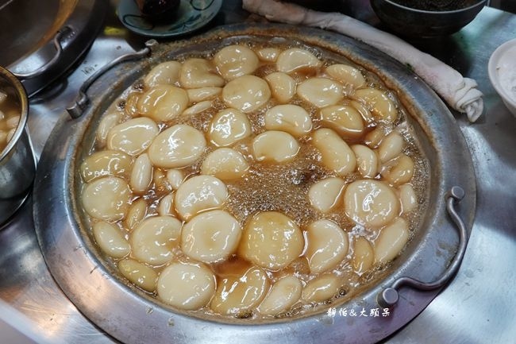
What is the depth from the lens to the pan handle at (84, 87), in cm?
80.9
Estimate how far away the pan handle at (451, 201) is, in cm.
61.4
